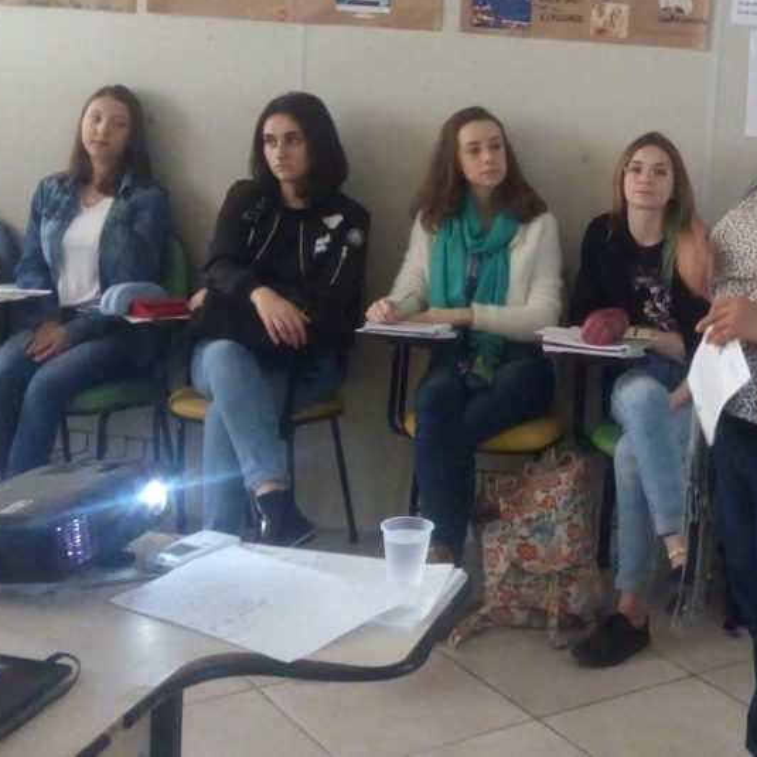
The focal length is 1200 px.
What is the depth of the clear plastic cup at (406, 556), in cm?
149.2
